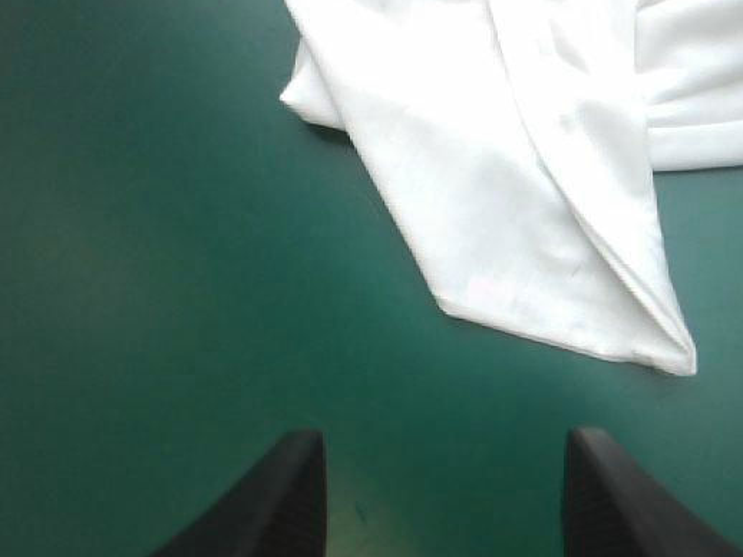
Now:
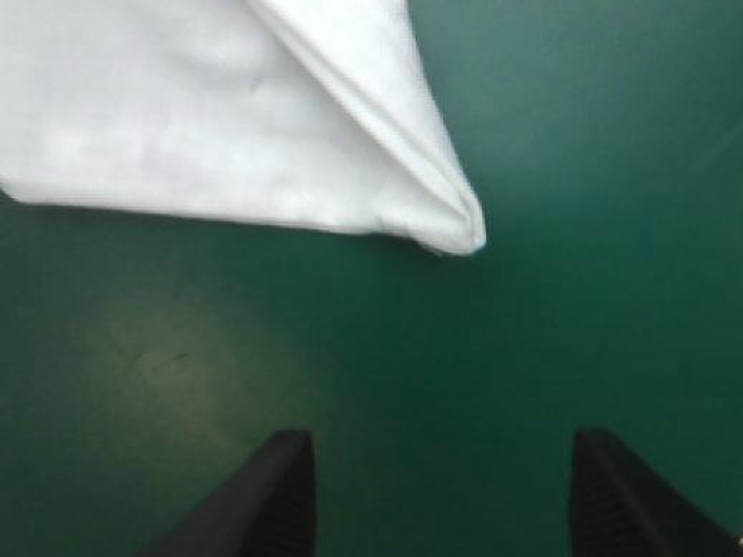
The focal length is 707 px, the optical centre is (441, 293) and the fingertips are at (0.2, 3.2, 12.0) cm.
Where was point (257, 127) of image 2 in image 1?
[570, 294]
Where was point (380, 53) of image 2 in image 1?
[648, 260]
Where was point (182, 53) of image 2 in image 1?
[543, 252]
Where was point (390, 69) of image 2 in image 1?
[653, 268]
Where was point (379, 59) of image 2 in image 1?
[647, 262]
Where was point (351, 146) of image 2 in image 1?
[621, 312]
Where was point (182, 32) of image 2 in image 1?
[545, 241]
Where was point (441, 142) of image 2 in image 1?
[676, 310]
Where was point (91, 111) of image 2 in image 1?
[493, 273]
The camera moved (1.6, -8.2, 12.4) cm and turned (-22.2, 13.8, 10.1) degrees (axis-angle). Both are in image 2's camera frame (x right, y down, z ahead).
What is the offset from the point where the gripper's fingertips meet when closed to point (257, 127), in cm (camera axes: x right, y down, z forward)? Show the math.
Match in image 1: (570, 294)
Lens distortion: small
Without the rotation = (570, 294) rotated by (22.2, -13.8, -10.1) degrees = (373, -2)
Disparity in y = -2 - 127 = -129 px
Pixels from centre = -2 - 293 = -295 px
Depth = (focal length * move down - pixels from centre * move ahead) / disparity = (707 * (-8.2) - (-295) * 12.4) / (-129) = (-5797.4 - (-3658)) / (-129) = -2139.4 / (-129) = 16.6 cm
Right of the camera = (x - centre x) * depth / focal length = (257 - 441) * 16.6 / 707 = -4.3 cm
Down from the camera = (y - centre y) * depth / focal length = (127 - 293) * 16.6 / 707 = -3.9 cm
From the fingertips = (right, down, depth) - fingertips = (-4.3, -3.9, 16.6) - (0.2, 3.2, 12.0) = (-4.5, -7.1, 4.6) cm
Between the fingers? no
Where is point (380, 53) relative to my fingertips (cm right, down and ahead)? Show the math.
Match in image 1: (648, 260)
Lens distortion: small
Without the rotation = (648, 260) rotated by (22.2, -13.8, -10.1) degrees = (448, -52)
Disparity in y = -52 - 53 = -105 px
Pixels from centre = -52 - 293 = -345 px
Depth = (focal length * move down - pixels from centre * move ahead) / disparity = (707 * (-8.2) - (-345) * 12.4) / (-105) = (-5797.4 - (-4278)) / (-105) = -1519.4 / (-105) = 14.5 cm
Right of the camera = (x - centre x) * depth / focal length = (380 - 441) * 14.5 / 707 = -1.3 cm
Down from the camera = (y - centre y) * depth / focal length = (53 - 293) * 14.5 / 707 = -4.9 cm
From the fingertips = (right, down, depth) - fingertips = (-1.3, -4.9, 14.5) - (0.2, 3.2, 12.0) = (-1.5, -8.1, 2.5) cm
Between the fingers? no
